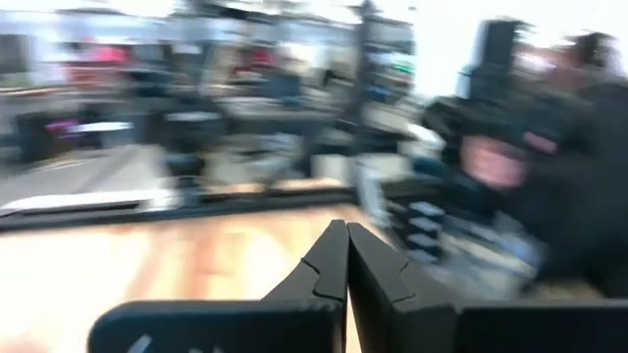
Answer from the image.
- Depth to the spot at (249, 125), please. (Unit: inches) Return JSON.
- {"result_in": 38.9}
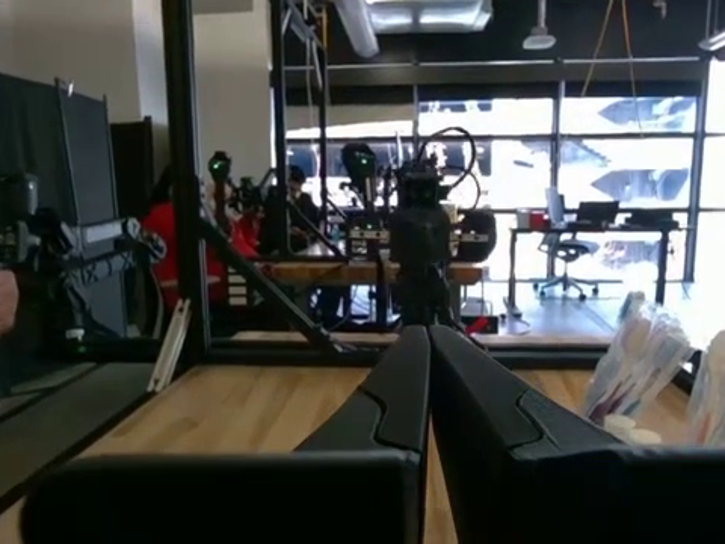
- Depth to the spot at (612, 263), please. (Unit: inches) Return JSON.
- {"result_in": 156.9}
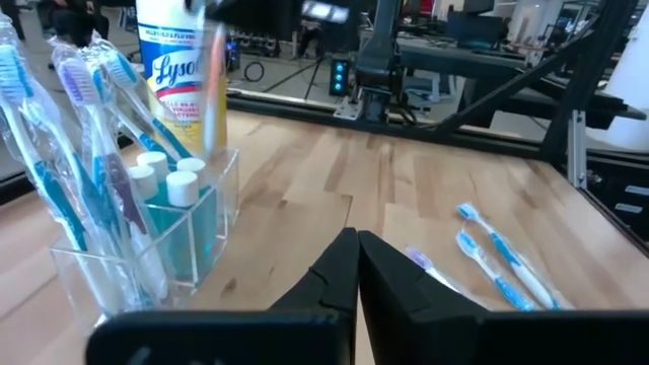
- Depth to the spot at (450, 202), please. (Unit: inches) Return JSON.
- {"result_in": 18.1}
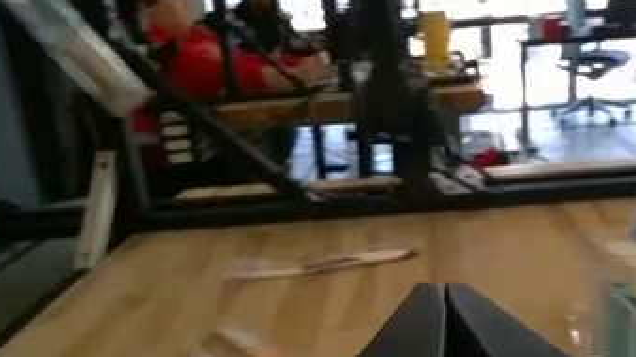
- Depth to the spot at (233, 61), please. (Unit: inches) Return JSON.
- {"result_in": 74.4}
